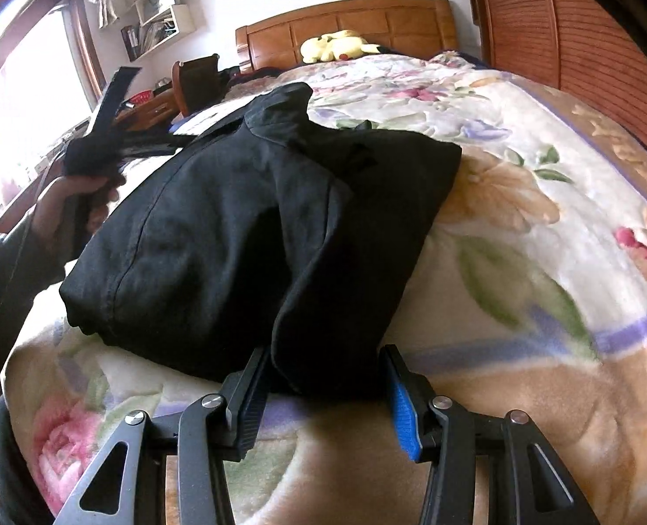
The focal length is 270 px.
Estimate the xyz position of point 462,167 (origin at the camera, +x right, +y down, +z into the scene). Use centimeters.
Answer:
(14.3, -10.1, 24.4)

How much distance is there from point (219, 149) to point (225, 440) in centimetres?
17.3

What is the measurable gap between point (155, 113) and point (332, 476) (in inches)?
80.24

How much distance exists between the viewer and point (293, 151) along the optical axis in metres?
0.136

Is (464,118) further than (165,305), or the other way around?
(464,118)

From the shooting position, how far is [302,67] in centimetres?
126.0

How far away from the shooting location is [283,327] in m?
0.094

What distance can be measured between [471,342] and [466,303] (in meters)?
0.025

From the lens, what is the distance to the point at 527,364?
9.7 centimetres

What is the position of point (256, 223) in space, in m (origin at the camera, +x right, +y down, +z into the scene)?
(-0.032, -0.019, 0.126)

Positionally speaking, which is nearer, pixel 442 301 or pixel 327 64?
pixel 442 301

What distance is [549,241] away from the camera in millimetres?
153

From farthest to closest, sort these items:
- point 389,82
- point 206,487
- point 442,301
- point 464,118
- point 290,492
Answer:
1. point 389,82
2. point 464,118
3. point 442,301
4. point 290,492
5. point 206,487

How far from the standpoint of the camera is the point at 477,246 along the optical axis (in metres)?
0.165

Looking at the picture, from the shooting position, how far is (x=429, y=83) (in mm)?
584

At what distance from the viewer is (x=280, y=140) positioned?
143mm

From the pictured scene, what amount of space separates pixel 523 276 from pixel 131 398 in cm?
26.8

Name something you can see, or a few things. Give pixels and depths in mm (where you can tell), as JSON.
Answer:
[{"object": "black garment", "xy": [257, 246], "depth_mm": 126}, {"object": "headboard", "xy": [350, 20]}]
